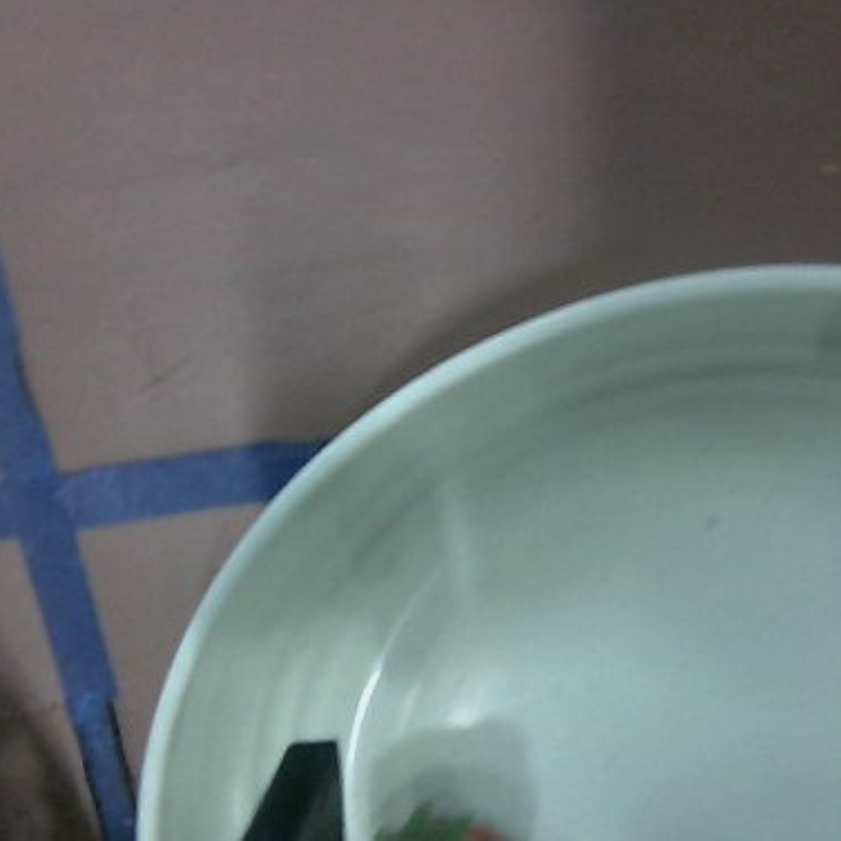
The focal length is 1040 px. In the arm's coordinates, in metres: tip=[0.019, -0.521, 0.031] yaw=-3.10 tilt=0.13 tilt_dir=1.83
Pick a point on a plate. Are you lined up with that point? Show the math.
Plate: at (712, 527)
Where the gripper would land: (589, 702)
Gap right in the picture ≈ 0.020 m
Gap up in the picture ≈ 0.032 m
Picture right, in the arm's axes = (cos(yaw), sin(yaw)) = (cos(-3.10), sin(-3.10)) = (-0.999, -0.042)
Picture up, in the arm's axes = (-sin(yaw), cos(yaw)) = (0.042, -0.999)
Move = gap right * picture right + gap up * picture up = 0.020 * (-0.999, -0.042) + 0.032 * (0.042, -0.999) = (-0.019, -0.033) m
New position = tip + move = (0.019, -0.521) + (-0.019, -0.033) = (0.000, -0.554) m
Length of the move = sqrt((-0.019)^2 + (-0.033)^2) = 0.038 m
Lined up (within 0.02 m)? 0.038 >= 0.02, so no
